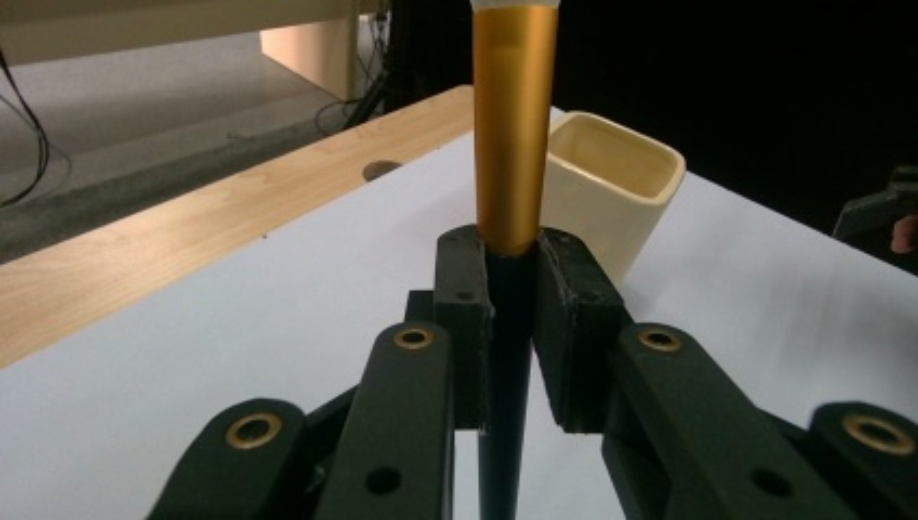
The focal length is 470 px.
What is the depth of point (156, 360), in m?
0.254
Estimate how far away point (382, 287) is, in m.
0.321
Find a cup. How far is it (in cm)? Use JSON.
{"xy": [613, 200], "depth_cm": 25.4}
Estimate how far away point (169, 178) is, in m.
1.381
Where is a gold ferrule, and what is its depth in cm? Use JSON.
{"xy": [514, 29], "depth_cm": 7.8}
